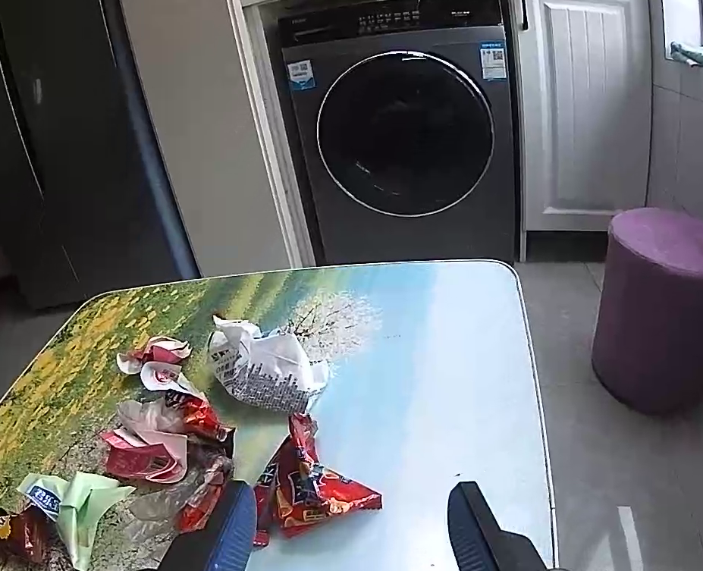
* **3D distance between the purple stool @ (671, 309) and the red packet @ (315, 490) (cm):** 76.9
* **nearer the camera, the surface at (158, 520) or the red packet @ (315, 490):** red packet @ (315, 490)
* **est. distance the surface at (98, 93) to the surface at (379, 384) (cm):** 138.4
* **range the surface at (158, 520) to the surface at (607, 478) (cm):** 78.1
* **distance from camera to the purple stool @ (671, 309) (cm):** 70.6
